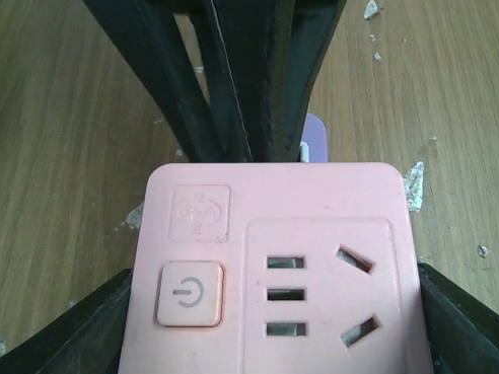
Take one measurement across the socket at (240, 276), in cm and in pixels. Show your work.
Real size: about 5.7 cm
Endpoints: (134, 276), (417, 276)
Size in pixels = 417 - 134 = 283 px
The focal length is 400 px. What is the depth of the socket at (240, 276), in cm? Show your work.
Depth = focal length * real size / size in pixels = 400 * 5.7 / 283 = 8.1 cm
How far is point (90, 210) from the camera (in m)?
0.178
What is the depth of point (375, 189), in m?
0.089
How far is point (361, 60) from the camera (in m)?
0.217
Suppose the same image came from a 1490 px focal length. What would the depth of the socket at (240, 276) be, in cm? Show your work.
Depth = focal length * real size / size in pixels = 1490 * 5.7 / 283 = 30.0 cm
